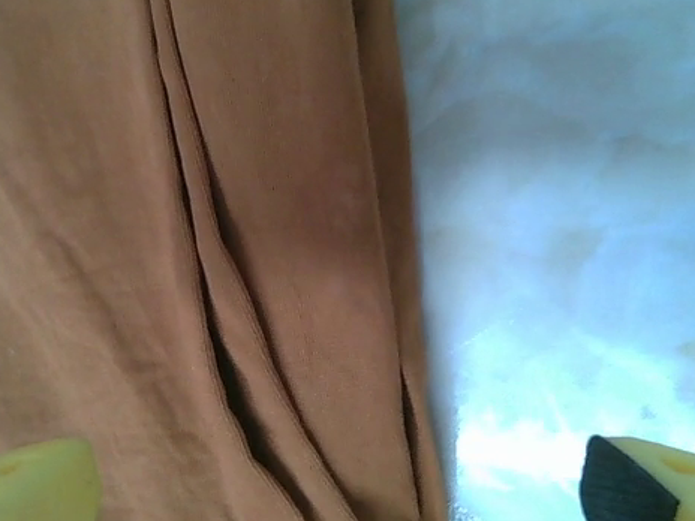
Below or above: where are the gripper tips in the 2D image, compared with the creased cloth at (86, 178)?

The gripper tips appear below the creased cloth at (86, 178) in the 2D image.

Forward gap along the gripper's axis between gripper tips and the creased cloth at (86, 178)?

Estimated 11.1 cm.

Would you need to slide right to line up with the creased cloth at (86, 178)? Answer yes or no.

No

